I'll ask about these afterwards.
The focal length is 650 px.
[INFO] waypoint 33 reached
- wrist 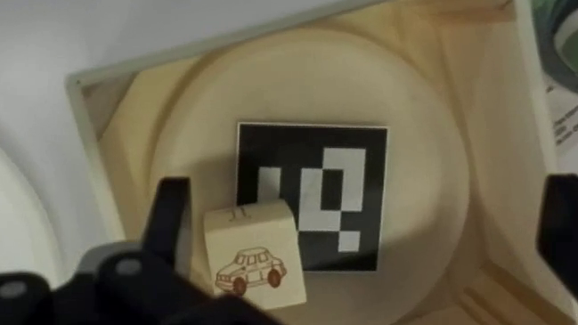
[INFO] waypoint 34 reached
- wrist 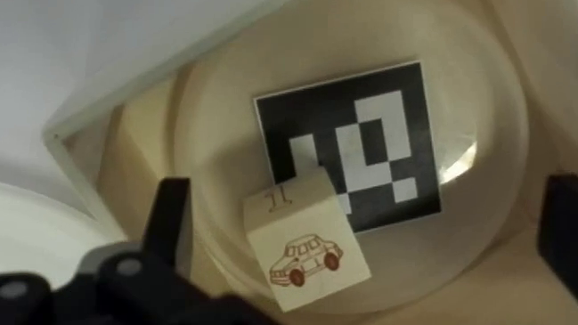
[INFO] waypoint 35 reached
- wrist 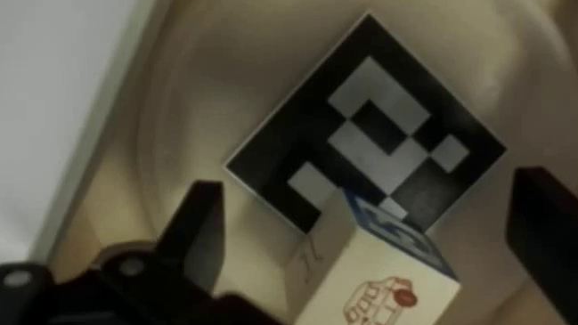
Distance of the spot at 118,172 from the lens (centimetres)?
16.9 centimeters.
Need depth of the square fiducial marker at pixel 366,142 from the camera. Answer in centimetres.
17.0 centimeters.
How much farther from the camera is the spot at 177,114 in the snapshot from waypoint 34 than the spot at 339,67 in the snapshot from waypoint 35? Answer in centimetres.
4.5 centimeters.
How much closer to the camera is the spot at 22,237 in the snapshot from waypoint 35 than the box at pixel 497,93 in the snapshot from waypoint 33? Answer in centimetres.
2.8 centimeters.
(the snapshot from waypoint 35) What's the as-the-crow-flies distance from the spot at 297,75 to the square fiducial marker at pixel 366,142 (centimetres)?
2.6 centimeters.
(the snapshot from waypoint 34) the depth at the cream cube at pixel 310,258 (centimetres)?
20.6 centimeters.
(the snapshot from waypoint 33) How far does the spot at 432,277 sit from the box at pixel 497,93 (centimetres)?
8.1 centimeters.
